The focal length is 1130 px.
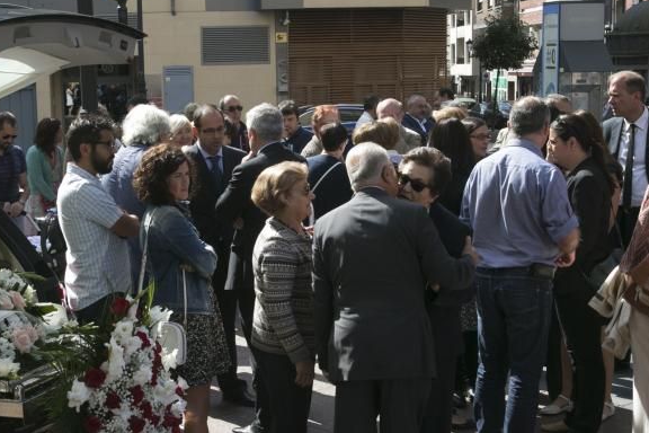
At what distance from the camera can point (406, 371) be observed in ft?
15.6

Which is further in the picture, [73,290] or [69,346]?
[73,290]

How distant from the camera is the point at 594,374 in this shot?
6571 millimetres

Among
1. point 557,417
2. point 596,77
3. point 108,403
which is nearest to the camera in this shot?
point 108,403

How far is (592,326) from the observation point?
6.73 metres

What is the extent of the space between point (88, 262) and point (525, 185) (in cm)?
230

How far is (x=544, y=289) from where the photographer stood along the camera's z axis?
5944 millimetres

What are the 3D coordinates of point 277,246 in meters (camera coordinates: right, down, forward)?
(-0.21, 0.13, 5.10)

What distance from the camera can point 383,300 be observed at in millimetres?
4732

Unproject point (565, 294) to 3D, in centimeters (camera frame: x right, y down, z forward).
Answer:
(141, 46, 673)

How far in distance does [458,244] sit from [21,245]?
85.4 inches

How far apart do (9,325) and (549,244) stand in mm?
2772

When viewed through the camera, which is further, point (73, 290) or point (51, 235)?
point (51, 235)

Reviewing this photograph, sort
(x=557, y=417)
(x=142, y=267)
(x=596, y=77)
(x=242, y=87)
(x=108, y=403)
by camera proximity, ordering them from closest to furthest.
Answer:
(x=108, y=403)
(x=142, y=267)
(x=557, y=417)
(x=596, y=77)
(x=242, y=87)

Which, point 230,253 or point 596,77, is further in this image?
point 596,77

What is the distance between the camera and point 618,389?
26.3ft

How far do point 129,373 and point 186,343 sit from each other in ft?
2.51

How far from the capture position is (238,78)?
3507 cm

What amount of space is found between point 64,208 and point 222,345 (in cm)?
116

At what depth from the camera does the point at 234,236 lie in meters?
7.26

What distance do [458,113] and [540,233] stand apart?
2.28m

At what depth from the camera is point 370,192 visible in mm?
4882

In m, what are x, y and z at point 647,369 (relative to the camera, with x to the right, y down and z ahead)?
(1.63, 0.78, 5.84)
